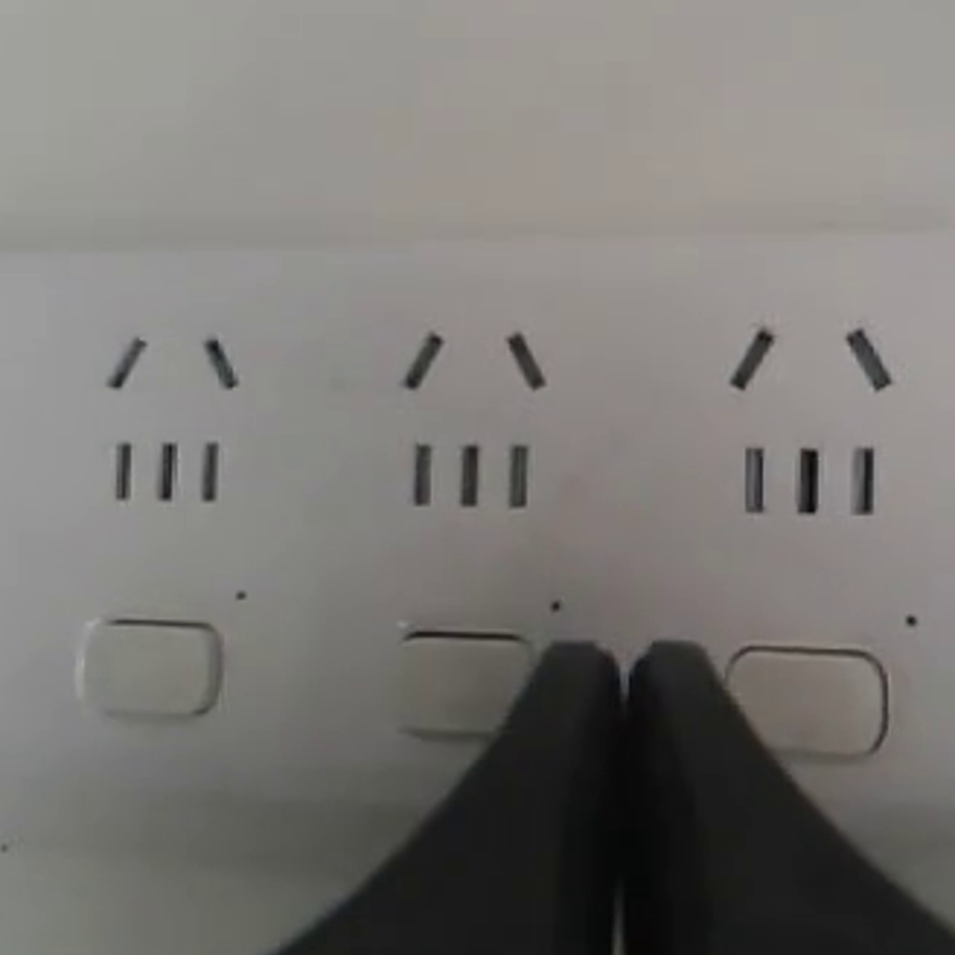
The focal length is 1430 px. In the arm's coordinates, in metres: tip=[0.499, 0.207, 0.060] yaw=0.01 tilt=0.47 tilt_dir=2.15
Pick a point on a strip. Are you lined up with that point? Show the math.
Strip: at (377, 540)
Where the gripper would land: (748, 697)
Error right in the picture ≈ -0.042 m
Error up in the picture ≈ 0.020 m
Picture right, in the arm's axes = (cos(yaw), sin(yaw)) = (cos(0.01), sin(0.01)) = (1.000, 0.010)
Picture up, in the arm's axes = (-sin(yaw), cos(yaw)) = (-0.010, 1.000)
Move = error right × picture right + error up × picture up = -0.042 × (1.000, 0.010) + 0.020 × (-0.010, 1.000) = (-0.042, 0.020) m
New position = tip + move = (0.499, 0.207) + (-0.042, 0.020) = (0.457, 0.227) m
Distance to move = √((-0.042)² + 0.020²) = 0.047 m
Lined up (within 0.02 m)? 0.047 ≥ 0.02, so no
